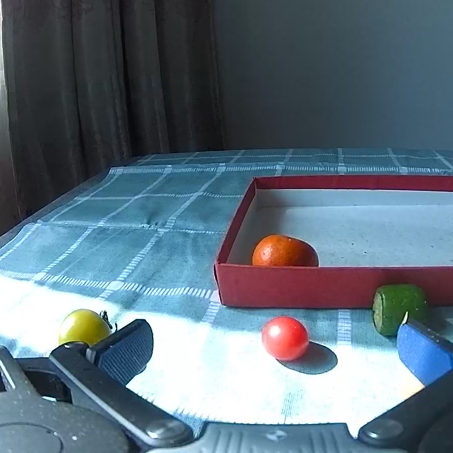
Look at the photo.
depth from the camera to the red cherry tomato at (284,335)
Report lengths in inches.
Around 8.0 inches
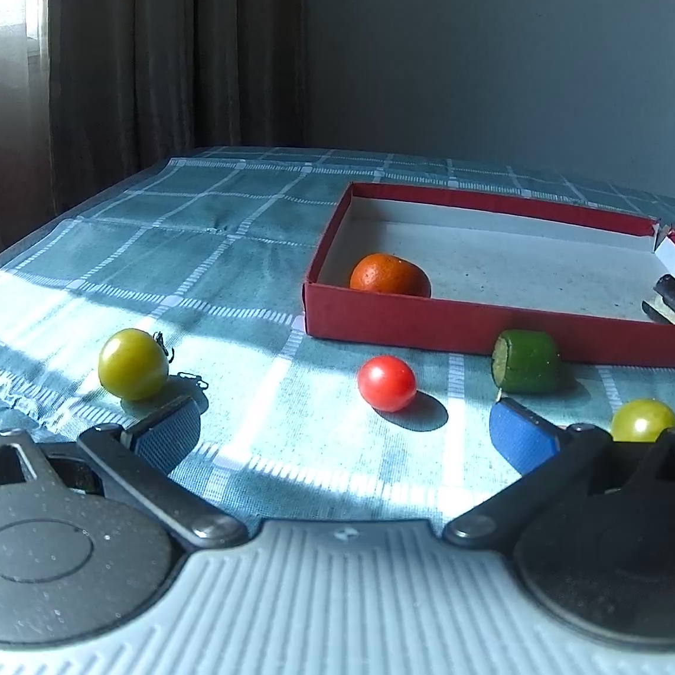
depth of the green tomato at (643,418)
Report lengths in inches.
Around 6.2 inches
